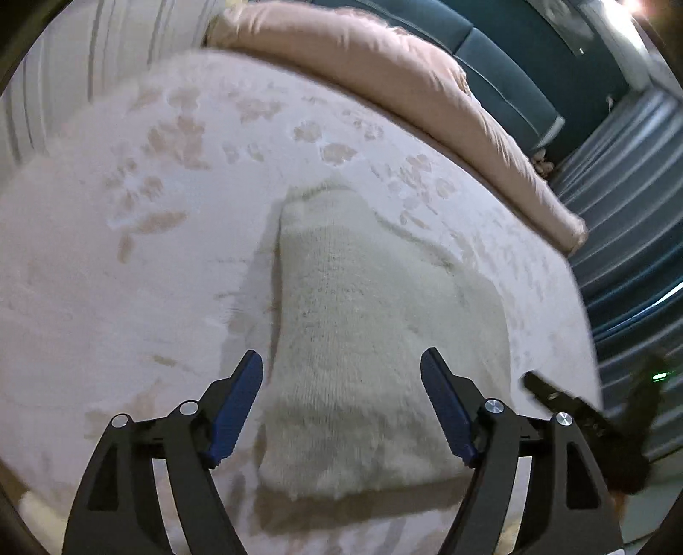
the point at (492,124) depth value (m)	0.618
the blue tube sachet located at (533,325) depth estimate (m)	not in view
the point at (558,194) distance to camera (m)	1.464
